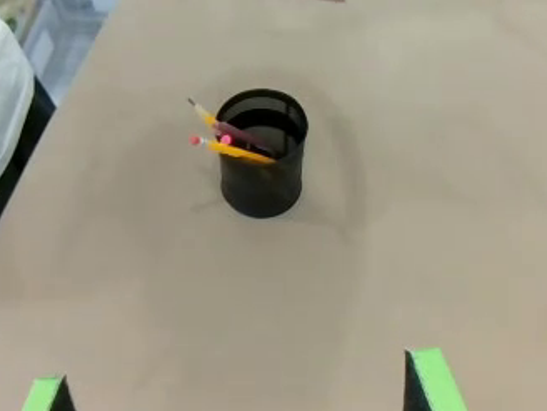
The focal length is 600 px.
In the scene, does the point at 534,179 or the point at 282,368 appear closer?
the point at 282,368

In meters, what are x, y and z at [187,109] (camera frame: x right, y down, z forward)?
(-0.094, -0.106, 0.661)

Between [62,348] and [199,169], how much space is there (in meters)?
0.23

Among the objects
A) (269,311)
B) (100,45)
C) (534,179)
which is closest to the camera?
(269,311)

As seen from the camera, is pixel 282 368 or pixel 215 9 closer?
pixel 282 368

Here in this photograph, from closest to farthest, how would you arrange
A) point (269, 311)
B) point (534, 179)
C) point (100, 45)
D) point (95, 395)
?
point (95, 395) → point (269, 311) → point (534, 179) → point (100, 45)

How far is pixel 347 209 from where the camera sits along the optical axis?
1.985 ft

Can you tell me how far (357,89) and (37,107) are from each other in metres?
0.49

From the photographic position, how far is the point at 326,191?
2.015 ft

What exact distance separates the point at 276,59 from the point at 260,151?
0.558ft

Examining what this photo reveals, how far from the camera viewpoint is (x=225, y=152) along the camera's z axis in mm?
520

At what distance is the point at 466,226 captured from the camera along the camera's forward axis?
0.60m

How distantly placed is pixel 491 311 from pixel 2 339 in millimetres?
470

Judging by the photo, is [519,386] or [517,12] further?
[517,12]

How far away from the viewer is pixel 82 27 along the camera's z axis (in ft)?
6.47

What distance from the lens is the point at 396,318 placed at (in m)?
0.55

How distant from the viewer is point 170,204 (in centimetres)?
60.4

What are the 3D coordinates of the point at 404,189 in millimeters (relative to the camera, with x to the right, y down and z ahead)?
(136, -16, 617)

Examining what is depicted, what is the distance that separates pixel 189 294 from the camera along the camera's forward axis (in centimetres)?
55.7

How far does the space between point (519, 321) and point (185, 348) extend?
31.9 centimetres

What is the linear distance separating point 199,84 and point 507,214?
1.210 feet

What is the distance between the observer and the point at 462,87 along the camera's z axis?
68.4cm

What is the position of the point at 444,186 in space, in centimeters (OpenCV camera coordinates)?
(18.0, -2.0, 61.9)
